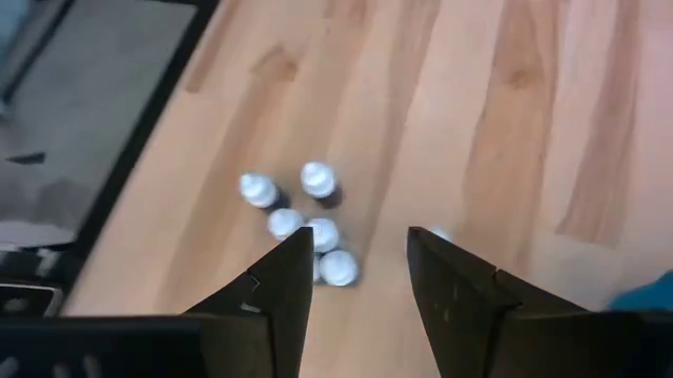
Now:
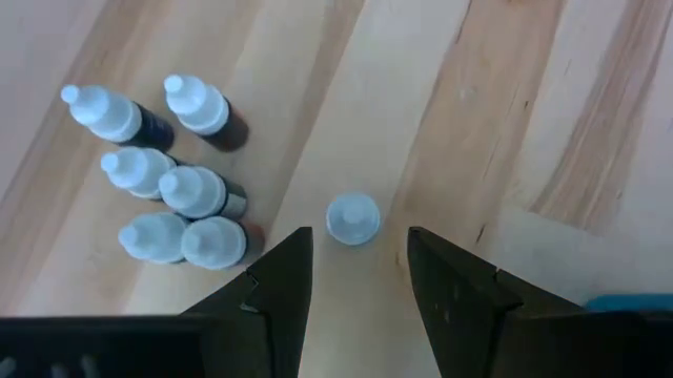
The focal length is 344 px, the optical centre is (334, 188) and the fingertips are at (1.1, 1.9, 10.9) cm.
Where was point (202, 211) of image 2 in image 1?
[327, 248]
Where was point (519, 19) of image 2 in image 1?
[526, 99]
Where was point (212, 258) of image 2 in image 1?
[337, 280]
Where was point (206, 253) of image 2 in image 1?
[333, 277]
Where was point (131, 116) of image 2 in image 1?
[273, 189]
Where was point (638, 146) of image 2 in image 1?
[631, 180]
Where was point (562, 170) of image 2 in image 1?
[575, 202]
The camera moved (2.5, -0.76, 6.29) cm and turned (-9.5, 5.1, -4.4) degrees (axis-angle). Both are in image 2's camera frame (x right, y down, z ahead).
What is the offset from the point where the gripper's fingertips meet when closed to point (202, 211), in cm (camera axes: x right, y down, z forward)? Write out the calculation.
Same point in image 1: (327, 248)
Lens distortion: small
Corrected for the turn = (327, 248) rotated by (9.5, -5.1, 4.4) degrees = (294, 189)
Shift in x = 294 - 202 = 92 px
Pixels from centre = 294 - 334 = -40 px
Depth = (focal length × move right - pixels from centre × move ahead) / shift = (344 × 2.5 - (-40) × 6.29) / 92 = (860 - (-251.6)) / 92 = 1111.6 / 92 = 12.1 cm
Right of the camera = (x - centre x) × depth / focal length = (202 - 334) × 12.1 / 344 = -4.6 cm
Down from the camera = (y - centre y) × depth / focal length = (211 - 188) × 12.1 / 344 = 0.8 cm
Offset = (right, down, depth) - fingertips = (-4.6, 0.8, 12.1) - (1.1, 1.9, 10.9) = (-5.7, -1.1, 1.2) cm
Between the fingers? no
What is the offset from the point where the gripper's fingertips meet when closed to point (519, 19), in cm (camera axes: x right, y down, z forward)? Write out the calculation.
Same point in image 1: (526, 99)
Lens distortion: small
Corrected for the turn = (526, 99) rotated by (9.5, -5.1, 4.4) degrees = (505, 55)
Shift in y = 55 - 19 = 36 px
Pixels from centre = 55 - 188 = -133 px
Depth = (focal length × move down - pixels from centre × move ahead) / shift = (344 × (-0.76) - (-133) × 6.29) / 36 = (-261.44 - (-836.57)) / 36 = 575.13 / 36 = 16.0 cm
Right of the camera ≈ 8.8 cm
Down from the camera ≈ -8.0 cm
Offset = (right, down, depth) - fingertips = (8.8, -8.0, 16.0) - (1.1, 1.9, 10.9) = (7.7, -9.9, 5.1) cm
Between the fingers? no
